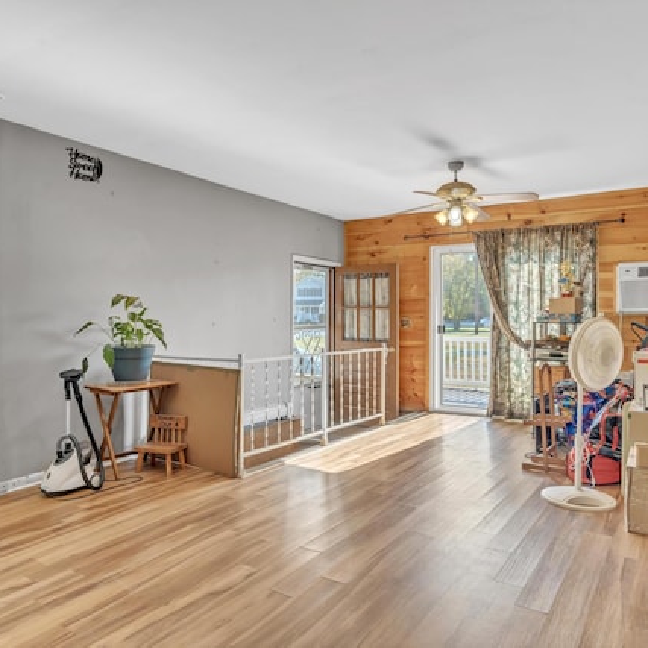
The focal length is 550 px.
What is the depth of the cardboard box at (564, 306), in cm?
527.3
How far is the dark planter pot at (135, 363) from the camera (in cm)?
401.2
